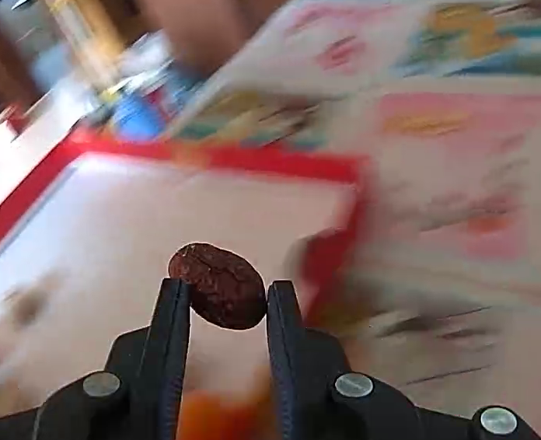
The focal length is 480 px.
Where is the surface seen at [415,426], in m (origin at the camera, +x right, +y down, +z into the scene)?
(0.024, 0.034, 0.071)

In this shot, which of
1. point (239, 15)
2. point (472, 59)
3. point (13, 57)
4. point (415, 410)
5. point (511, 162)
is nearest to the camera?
point (415, 410)

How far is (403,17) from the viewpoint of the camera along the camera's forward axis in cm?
39.2

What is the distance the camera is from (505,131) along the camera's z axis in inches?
9.92

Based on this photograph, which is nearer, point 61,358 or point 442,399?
point 442,399

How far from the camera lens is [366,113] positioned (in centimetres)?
31.6

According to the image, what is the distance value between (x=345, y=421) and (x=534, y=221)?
0.573 ft

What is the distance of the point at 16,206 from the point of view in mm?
339

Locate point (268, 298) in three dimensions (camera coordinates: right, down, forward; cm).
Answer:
(0.0, 2.0, 12.1)

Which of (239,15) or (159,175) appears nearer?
(159,175)

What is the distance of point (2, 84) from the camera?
315.3 cm

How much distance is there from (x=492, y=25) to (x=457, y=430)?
0.351m

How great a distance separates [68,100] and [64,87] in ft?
1.185

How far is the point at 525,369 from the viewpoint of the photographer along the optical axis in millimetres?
163

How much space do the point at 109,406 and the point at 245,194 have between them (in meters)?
0.222

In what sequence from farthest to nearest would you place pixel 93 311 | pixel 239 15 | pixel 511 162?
pixel 239 15 → pixel 93 311 → pixel 511 162

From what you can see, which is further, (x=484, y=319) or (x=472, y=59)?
(x=472, y=59)

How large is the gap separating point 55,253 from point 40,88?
143.33 inches

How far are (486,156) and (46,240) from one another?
298mm

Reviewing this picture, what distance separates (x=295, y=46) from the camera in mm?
418

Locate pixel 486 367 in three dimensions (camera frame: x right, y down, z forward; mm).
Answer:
(86, 60, 171)

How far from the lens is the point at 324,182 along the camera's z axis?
26.5cm

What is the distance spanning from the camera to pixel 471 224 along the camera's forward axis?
0.729ft
